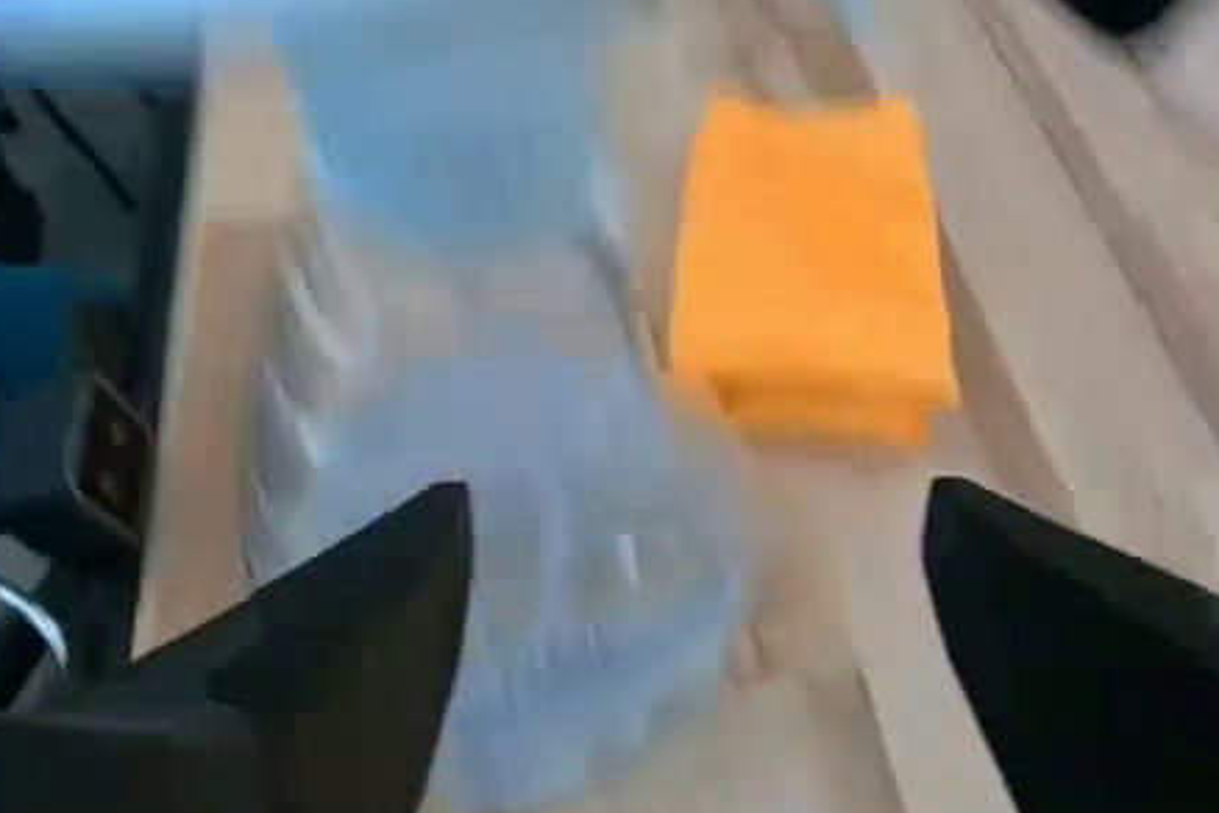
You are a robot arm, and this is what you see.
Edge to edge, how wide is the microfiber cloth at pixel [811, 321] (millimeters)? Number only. 98
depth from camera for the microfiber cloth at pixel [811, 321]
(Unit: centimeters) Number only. 32.7
